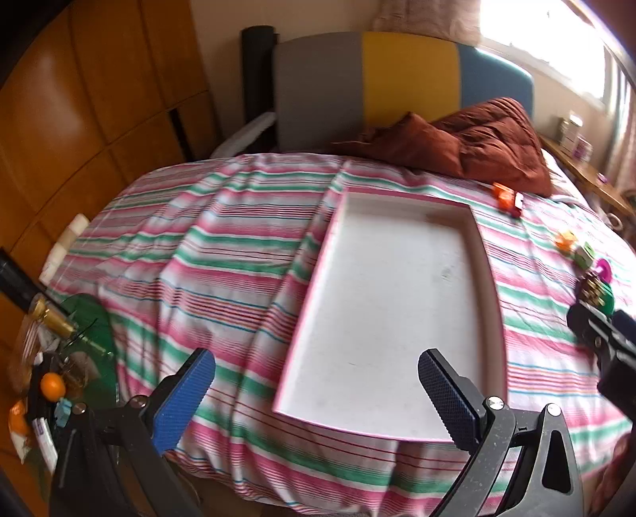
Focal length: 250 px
line length the surface at x=260, y=178 to the surface at x=291, y=128: 25.4 in
the surface at x=460, y=366 distance to camera: 7.4 in
sensor-to-surface at x=330, y=354 distance: 8.5 in
depth reading for the surface at x=260, y=178: 17.3 in
the surface at x=347, y=319 camera depth: 9.3 in
the surface at x=335, y=391 observed depth: 7.6 in
